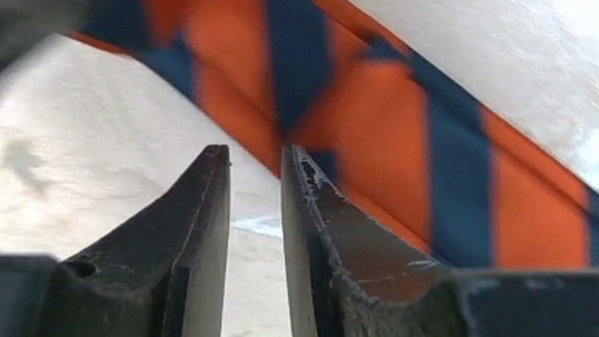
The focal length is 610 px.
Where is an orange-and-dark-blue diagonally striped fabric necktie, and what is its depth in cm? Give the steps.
Pixel: (274, 56)
Endpoints: (254, 154), (354, 6)
Span in pixels = √((354 − 254)² + (154 − 6)²) = 179 px
True span ≈ 5.6 cm
Depth = focal length × true span ÷ span in pixels = 610 × 5.6 ÷ 179 = 19.1 cm
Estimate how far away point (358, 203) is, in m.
0.183
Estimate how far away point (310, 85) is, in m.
0.181
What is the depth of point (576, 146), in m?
0.167
